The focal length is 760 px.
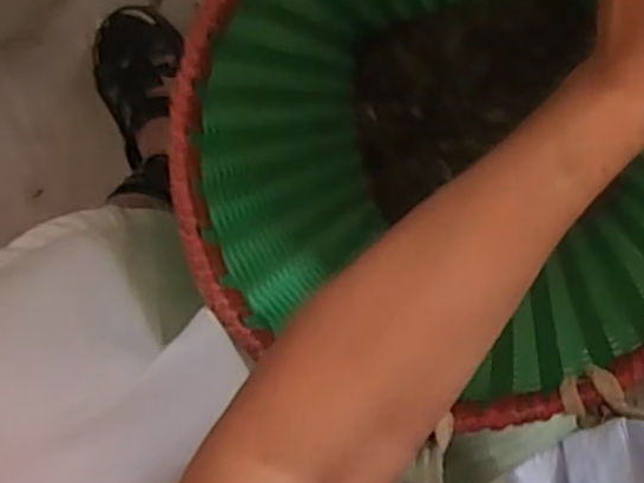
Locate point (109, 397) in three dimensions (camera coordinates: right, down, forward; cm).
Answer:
(-8.7, 6.5, 37.4)

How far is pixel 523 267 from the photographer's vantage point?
0.29 m

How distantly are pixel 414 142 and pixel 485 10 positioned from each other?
14.0 centimetres

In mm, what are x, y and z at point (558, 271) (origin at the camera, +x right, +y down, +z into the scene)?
(175, 22, 547)

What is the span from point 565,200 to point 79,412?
8.75 inches

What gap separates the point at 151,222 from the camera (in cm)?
52.5

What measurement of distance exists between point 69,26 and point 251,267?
1.407ft

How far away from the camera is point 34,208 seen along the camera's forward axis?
798 millimetres

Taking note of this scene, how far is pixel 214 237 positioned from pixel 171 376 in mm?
94

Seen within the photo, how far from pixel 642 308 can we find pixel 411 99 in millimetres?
302

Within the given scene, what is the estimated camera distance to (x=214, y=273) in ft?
1.48

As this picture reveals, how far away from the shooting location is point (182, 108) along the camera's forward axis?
0.43m

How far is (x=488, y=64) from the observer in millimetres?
610

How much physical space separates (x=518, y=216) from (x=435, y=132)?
0.40m

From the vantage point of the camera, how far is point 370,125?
26.86 inches

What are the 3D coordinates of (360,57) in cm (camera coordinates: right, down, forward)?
(3.4, -16.2, 66.2)

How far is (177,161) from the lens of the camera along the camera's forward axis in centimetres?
43.7

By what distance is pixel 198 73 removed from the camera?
1.412 ft
